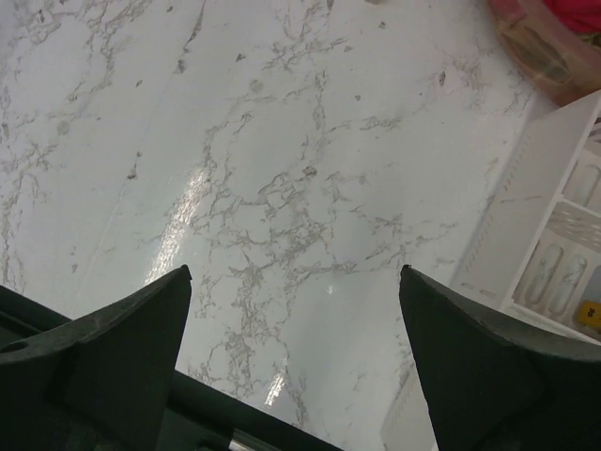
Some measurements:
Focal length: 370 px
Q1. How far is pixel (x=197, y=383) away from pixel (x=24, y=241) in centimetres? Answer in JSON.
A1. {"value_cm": 22.2}

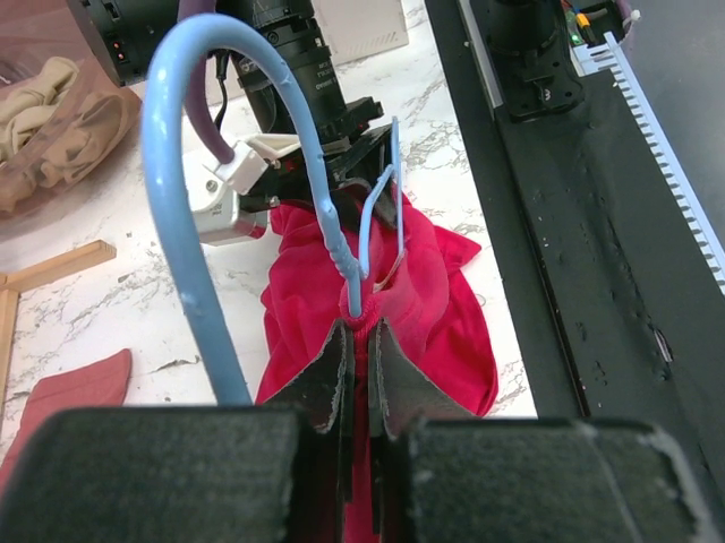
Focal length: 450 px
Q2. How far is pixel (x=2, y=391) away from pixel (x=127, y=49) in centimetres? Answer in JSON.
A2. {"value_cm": 43.4}

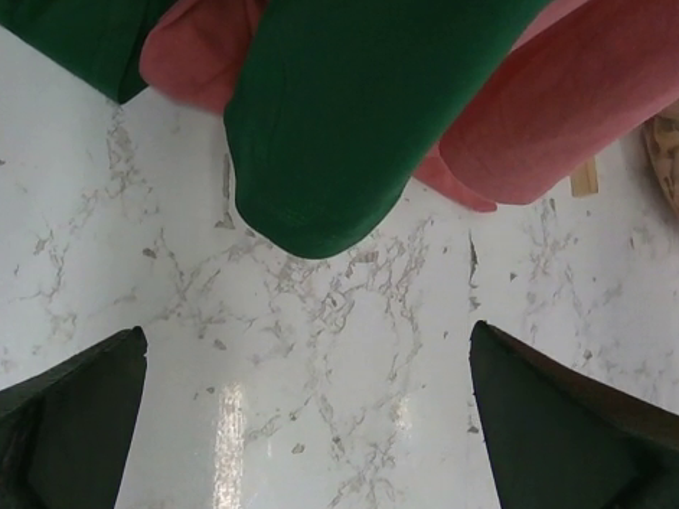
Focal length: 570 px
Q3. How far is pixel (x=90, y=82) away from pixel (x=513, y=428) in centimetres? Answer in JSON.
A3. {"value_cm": 38.1}

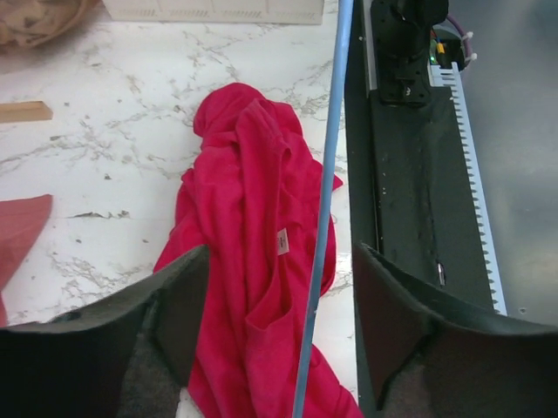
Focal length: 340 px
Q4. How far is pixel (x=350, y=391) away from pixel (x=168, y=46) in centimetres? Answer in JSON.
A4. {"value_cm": 51.6}

